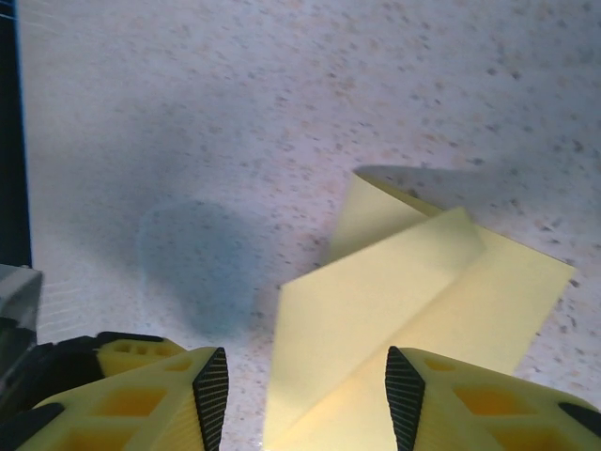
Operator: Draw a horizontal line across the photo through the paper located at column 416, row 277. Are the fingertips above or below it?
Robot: below
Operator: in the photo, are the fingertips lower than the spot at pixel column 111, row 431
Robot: no
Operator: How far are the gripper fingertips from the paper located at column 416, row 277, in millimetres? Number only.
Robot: 73
